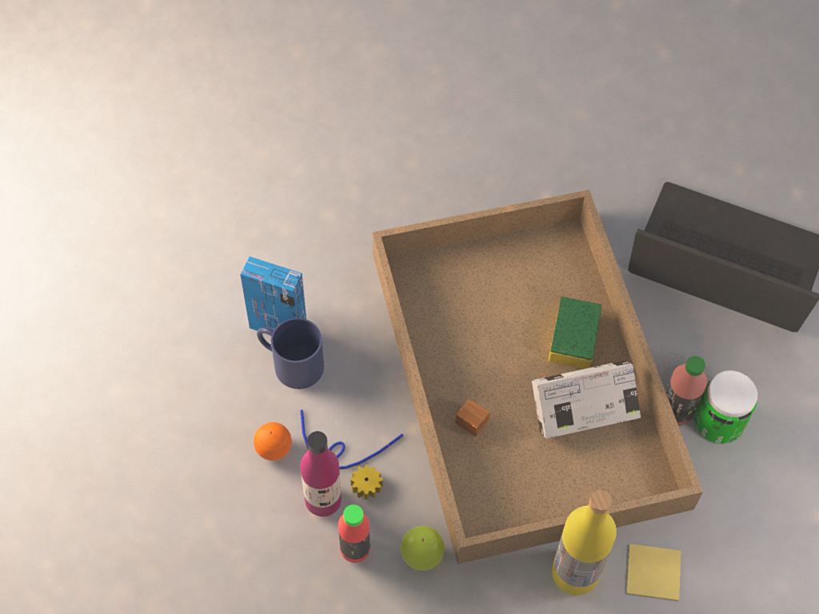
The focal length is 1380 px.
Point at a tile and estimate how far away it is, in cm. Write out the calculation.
Position in the image: (653, 572)
Edges: (628, 568), (679, 575)
Span in the image = √((679 − 628)² + (575 − 568)²) = 51 px
Actual span ≈ 8.2 cm
Distance from the camera = focal length × actual span ÷ span in the image = 1380 × 8.2 ÷ 51 = 221.9 cm
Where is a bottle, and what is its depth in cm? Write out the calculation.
Position in the image: (585, 546)
Edges: (562, 534), (610, 550)
Span in the image = √((610 − 562)² + (550 − 534)²) = 51 px
Actual span ≈ 7.3 cm
Distance from the camera = focal length × actual span ÷ span in the image = 1380 × 7.3 ÷ 51 = 197.5 cm
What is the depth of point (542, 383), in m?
2.274
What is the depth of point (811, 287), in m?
2.464
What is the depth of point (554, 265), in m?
2.489
